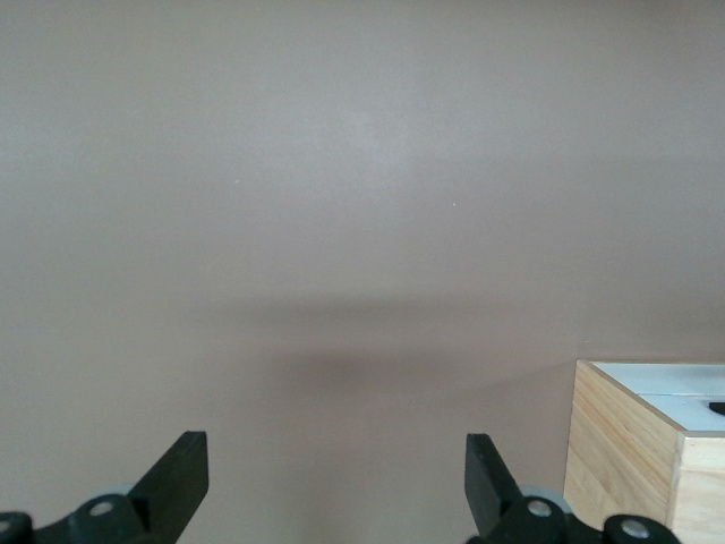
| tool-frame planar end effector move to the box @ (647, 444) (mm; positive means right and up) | 291, -129 |
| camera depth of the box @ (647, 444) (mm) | 434 |
